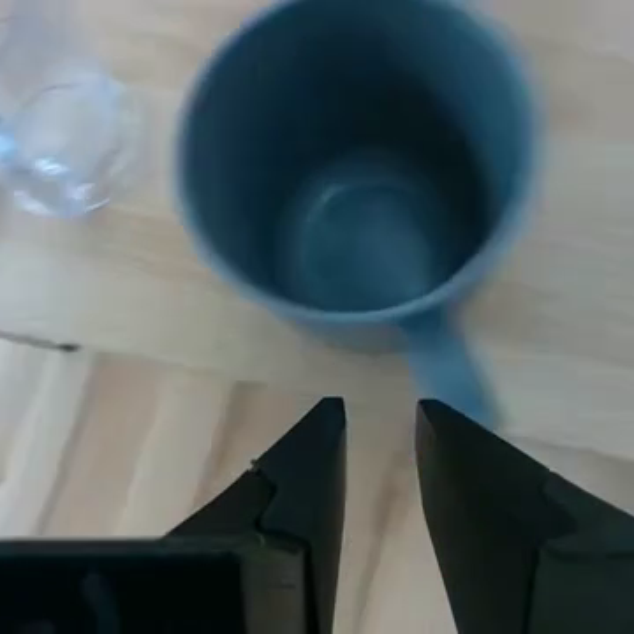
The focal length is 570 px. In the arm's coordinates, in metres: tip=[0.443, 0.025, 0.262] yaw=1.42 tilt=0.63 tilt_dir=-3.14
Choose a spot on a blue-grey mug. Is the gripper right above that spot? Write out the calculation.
Blue-grey mug: at (391, 192)
Spot straight below the gripper: (394, 463)
Error right in the picture ≈ 0.004 m
Error up in the picture ≈ 0.094 m
Picture right, in the arm's axes = (cos(yaw), sin(yaw)) = (cos(1.42), sin(1.42)) = (0.150, 0.989)
Picture up, in the arm's axes = (-sin(yaw), cos(yaw)) = (-0.989, 0.150)
Move = error right * picture right + error up * picture up = 0.004 * (0.150, 0.989) + 0.094 * (-0.989, 0.150) = (-0.092, 0.018) m
Target = tip + move = (0.443, 0.025) + (-0.092, 0.018) = (0.351, 0.043) m
Length of the move = sqrt((-0.092)^2 + 0.018^2) = 0.094 m
Lined up (within 0.02 m)? 0.094 >= 0.02, so no
